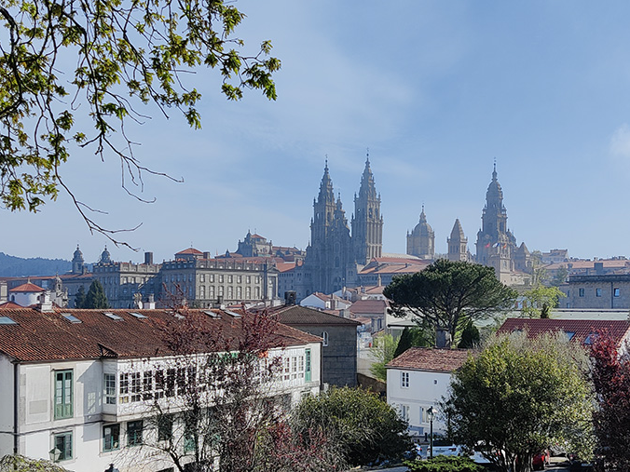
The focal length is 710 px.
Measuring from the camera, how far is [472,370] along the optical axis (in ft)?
73.4

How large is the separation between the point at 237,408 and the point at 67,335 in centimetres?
925

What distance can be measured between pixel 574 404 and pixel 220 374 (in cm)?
1074

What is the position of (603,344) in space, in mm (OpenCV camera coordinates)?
(7700, 2911, 19041)

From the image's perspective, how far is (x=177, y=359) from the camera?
63.0ft

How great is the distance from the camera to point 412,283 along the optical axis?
47.5m

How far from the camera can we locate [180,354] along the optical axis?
19.2 meters

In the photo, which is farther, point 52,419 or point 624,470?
point 52,419

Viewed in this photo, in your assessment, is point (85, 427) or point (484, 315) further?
point (484, 315)

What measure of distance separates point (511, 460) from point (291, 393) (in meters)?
10.0

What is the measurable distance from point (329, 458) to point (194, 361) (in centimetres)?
463

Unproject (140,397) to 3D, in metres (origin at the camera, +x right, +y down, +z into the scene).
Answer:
(-5.79, 5.34, 23.56)

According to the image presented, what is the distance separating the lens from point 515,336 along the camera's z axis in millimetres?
34333

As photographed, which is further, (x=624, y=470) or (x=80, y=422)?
(x=80, y=422)

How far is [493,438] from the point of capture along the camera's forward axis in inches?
849

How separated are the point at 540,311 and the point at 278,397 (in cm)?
4042

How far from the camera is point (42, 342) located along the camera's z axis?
2260 centimetres

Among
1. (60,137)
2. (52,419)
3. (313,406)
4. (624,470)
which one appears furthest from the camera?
(313,406)

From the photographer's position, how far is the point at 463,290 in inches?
1827

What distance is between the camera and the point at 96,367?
914 inches

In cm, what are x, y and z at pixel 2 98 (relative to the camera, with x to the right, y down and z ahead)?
(-338, -149, 767)

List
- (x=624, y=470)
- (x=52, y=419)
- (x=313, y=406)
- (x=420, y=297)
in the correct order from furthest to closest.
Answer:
(x=420, y=297) → (x=313, y=406) → (x=52, y=419) → (x=624, y=470)

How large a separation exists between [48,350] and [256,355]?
7.64 m
